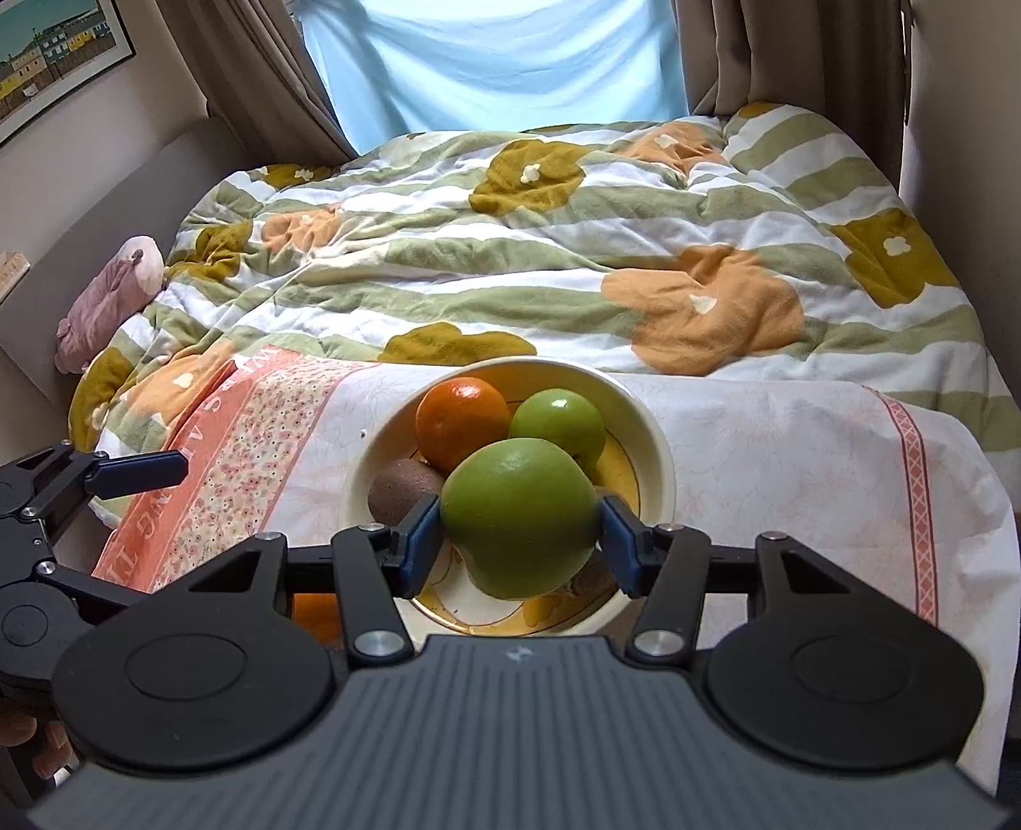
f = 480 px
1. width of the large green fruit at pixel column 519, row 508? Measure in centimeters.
4.0 centimeters
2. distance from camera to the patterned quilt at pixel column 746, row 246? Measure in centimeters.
64.2 centimeters
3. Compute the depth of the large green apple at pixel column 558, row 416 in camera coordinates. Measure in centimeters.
26.3 centimeters
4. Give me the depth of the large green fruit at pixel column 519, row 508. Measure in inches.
4.7 inches
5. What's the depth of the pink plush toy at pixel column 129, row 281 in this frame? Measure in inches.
33.6 inches
